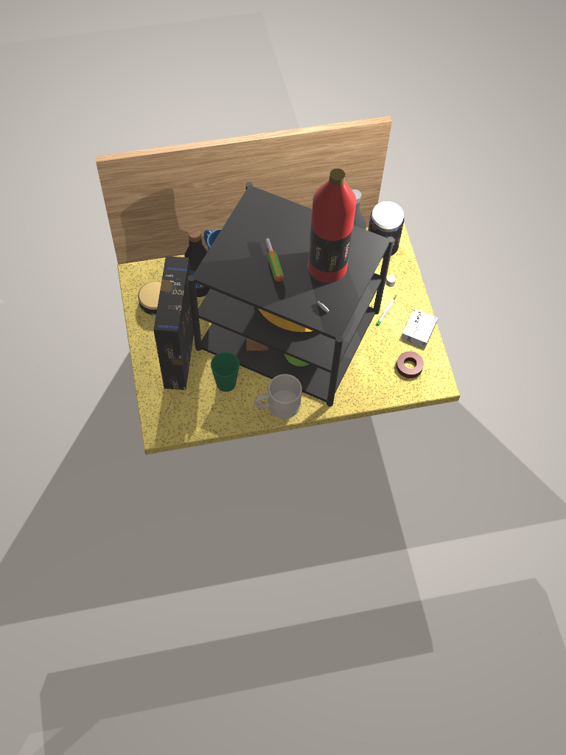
| direct distance the screwdriver @ (274, 262)–the cup @ (225, 370) | 0.3 m |
| viewer distance to the screwdriver @ (274, 262) | 2.1 m |
| the cup @ (225, 370) depth | 2.4 m |
| closer to viewer the point at (265, 199) vs the point at (264, 59) | The point at (265, 199) |
| depth to the point at (188, 311) | 2.3 m |
| camera range to the jar @ (388, 222) | 2.4 m |
